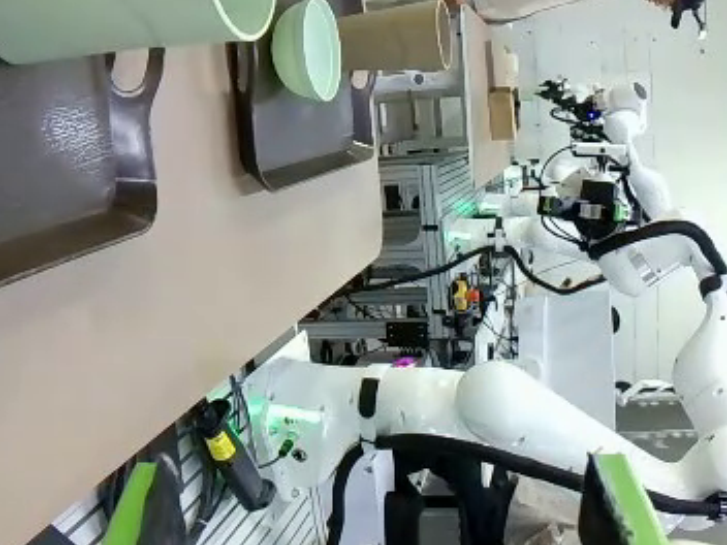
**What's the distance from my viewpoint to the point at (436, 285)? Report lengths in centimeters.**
252.5 cm

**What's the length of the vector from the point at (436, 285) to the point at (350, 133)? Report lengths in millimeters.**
1544 mm

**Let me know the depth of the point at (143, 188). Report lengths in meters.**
0.528 m

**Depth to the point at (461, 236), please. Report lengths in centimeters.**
255.6 cm

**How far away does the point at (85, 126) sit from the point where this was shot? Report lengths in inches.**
19.0 in

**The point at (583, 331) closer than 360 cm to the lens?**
yes

